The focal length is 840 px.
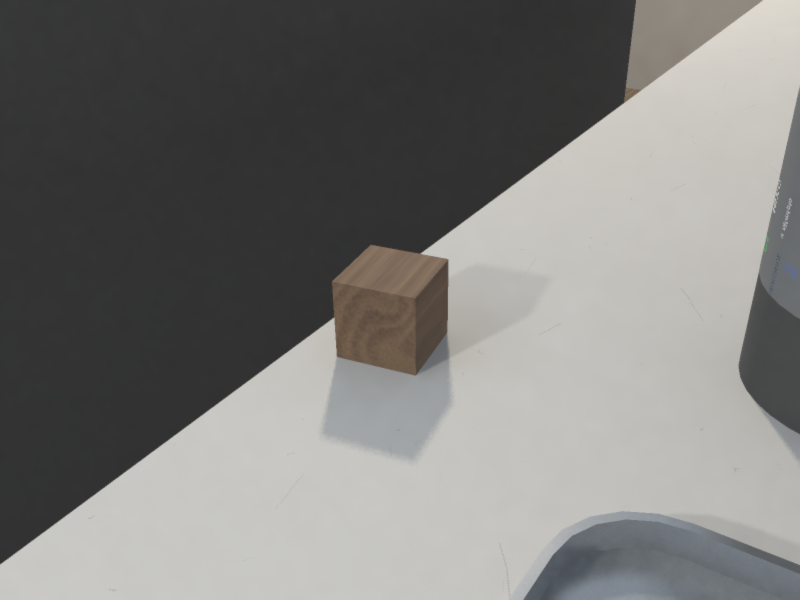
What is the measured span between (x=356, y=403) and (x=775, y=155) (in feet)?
1.141

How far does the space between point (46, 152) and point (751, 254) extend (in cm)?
38.2

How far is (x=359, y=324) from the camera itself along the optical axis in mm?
314

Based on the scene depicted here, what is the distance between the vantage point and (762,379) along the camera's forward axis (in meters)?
0.291

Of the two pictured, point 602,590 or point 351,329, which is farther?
point 351,329

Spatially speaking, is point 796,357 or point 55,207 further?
point 55,207

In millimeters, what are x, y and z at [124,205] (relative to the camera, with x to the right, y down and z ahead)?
(-176, -60, 535)

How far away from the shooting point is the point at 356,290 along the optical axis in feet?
1.006

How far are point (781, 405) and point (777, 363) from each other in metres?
0.015

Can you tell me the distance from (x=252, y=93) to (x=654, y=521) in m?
0.469

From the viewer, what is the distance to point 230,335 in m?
0.658

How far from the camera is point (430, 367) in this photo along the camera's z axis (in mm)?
319

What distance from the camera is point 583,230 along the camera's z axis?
0.423 meters

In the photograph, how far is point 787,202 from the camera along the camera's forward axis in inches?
10.57

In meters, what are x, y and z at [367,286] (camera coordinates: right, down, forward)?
(-0.012, -0.005, 0.306)

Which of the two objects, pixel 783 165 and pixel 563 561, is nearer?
pixel 563 561

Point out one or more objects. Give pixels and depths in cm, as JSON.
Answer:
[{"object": "block", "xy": [391, 308], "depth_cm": 30.4}]

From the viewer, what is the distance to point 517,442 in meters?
0.280
